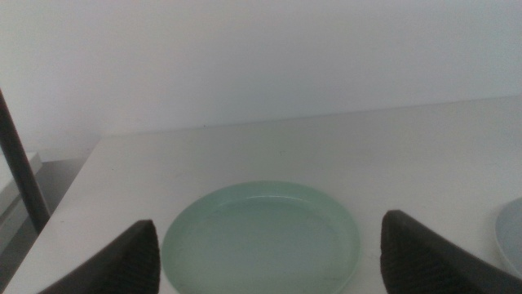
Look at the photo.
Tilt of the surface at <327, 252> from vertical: 88°
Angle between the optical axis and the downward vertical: 64°
